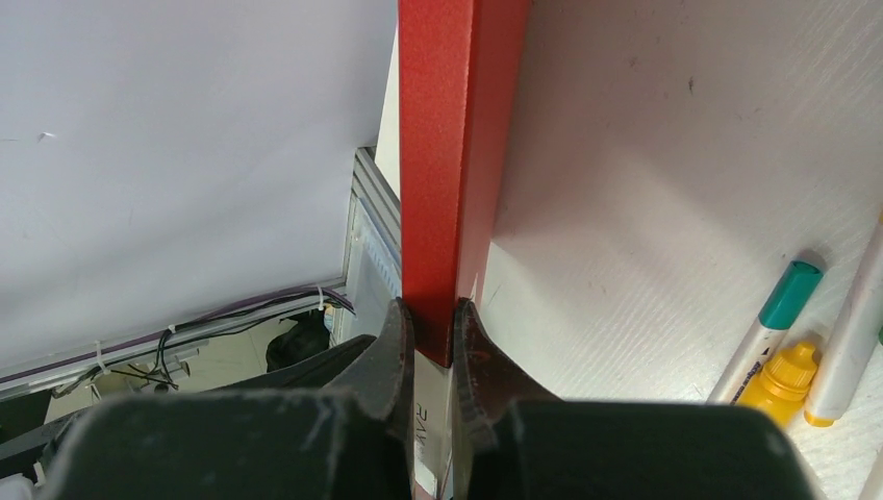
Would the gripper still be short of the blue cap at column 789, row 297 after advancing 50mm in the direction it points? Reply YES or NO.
NO
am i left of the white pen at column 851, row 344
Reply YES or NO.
YES
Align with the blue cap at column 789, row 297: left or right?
right
